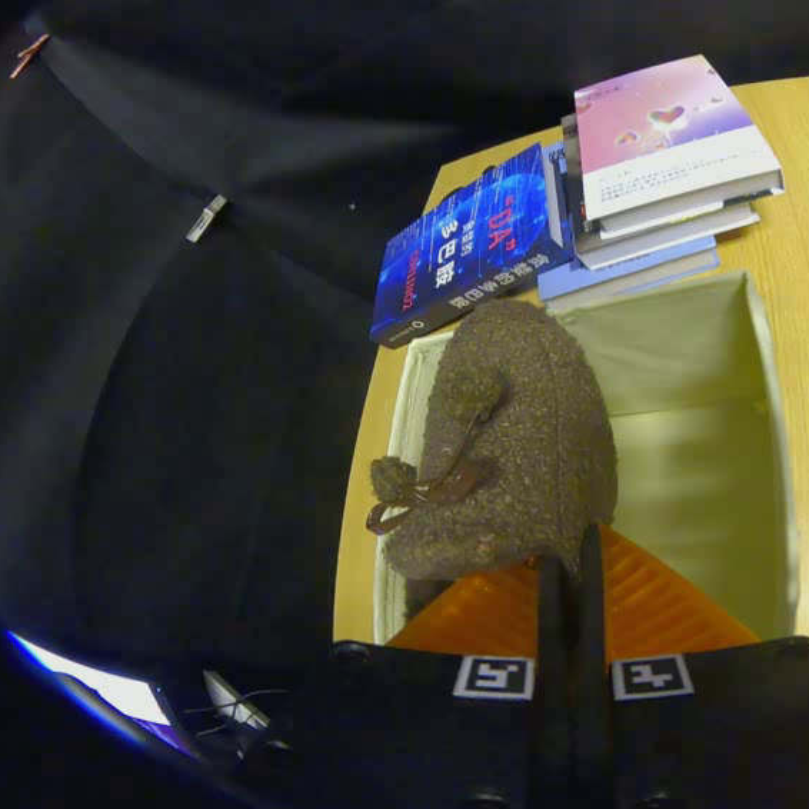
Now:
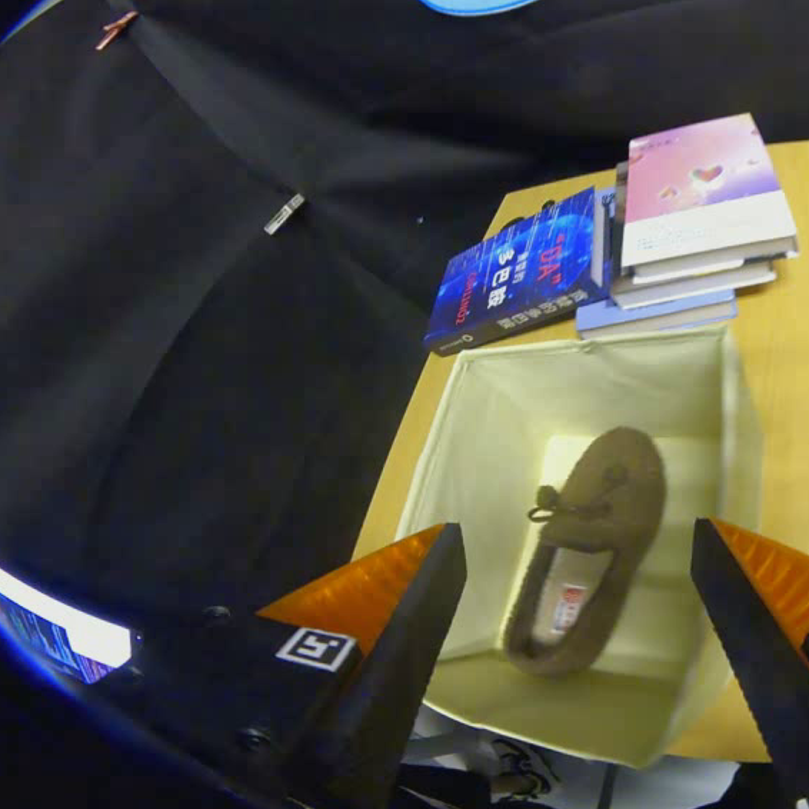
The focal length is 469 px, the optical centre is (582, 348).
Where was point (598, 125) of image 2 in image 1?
[534, 83]
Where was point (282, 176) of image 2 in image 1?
[199, 179]
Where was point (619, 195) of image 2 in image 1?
[569, 148]
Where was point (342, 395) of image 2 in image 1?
[294, 403]
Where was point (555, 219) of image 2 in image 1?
[500, 181]
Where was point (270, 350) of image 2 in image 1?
[212, 366]
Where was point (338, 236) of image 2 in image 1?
[265, 235]
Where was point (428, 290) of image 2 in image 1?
[368, 279]
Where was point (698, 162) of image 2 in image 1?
[654, 105]
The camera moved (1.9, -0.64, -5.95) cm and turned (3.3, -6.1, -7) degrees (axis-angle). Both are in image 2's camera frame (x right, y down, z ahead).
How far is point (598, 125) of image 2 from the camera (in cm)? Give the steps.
Match in image 1: (534, 83)
Lens distortion: too large to triangulate
Depth by eye ~ 67.5 cm
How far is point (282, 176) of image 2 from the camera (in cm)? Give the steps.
Match in image 1: (199, 179)
Lens distortion: too large to triangulate
Depth by eye ~ 77.6 cm
